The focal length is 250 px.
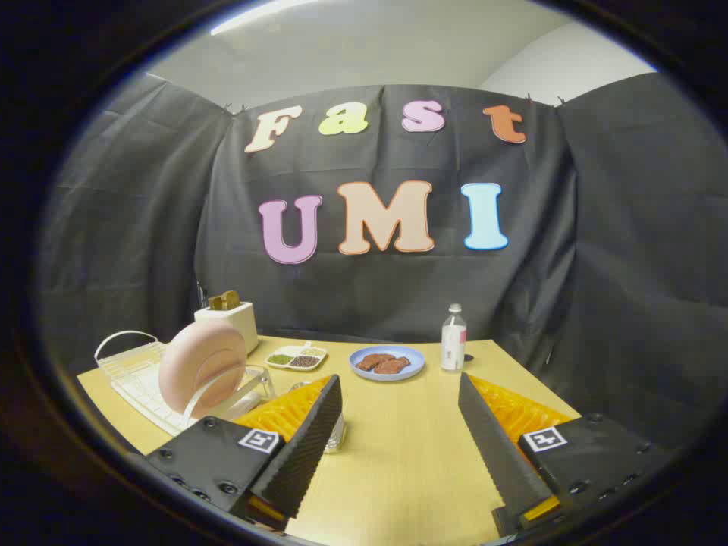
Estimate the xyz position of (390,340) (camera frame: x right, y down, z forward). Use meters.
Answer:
(0.096, 0.300, 0.933)

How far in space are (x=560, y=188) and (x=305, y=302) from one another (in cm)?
119.3

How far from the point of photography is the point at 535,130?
732 mm

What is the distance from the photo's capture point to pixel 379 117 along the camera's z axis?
3.028 ft

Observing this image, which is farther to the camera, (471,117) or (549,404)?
(471,117)

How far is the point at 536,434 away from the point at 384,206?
946mm

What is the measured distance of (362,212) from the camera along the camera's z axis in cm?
94.4

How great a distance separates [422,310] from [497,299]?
0.29 metres

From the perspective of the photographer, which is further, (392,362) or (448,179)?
(448,179)

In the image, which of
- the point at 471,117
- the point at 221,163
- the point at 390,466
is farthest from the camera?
the point at 221,163

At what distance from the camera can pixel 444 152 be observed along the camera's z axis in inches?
34.42

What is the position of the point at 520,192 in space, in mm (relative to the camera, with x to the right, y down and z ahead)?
(599, -381, 792)

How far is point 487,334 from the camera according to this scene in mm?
820

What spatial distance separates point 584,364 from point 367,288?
92.9cm

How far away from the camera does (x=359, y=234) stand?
3.111ft

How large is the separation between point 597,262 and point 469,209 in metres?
0.55

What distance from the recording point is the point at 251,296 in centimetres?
105.0

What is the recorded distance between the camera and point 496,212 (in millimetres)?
822

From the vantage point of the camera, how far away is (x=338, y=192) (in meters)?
0.96

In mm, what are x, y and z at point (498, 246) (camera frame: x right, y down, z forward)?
(495, -121, 824)

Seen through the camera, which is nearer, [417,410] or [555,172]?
[417,410]

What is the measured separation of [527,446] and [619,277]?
876mm

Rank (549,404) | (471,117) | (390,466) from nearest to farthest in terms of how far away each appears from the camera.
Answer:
(390,466) < (549,404) < (471,117)
